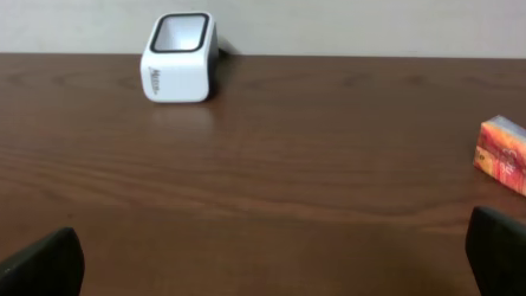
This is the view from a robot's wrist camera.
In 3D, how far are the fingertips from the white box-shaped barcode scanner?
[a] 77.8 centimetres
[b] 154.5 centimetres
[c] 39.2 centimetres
[c] 39.2 centimetres
